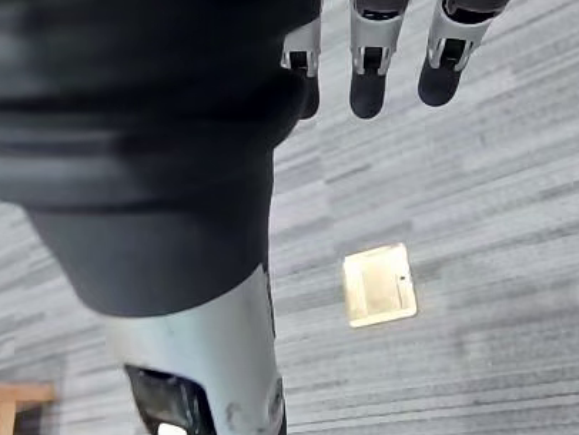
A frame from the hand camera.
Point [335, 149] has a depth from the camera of 79.4 cm.
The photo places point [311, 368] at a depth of 70.6 cm.
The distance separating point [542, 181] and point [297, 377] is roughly 47.8 cm.
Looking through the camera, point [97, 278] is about 5.6 cm away.
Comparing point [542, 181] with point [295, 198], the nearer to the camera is point [542, 181].
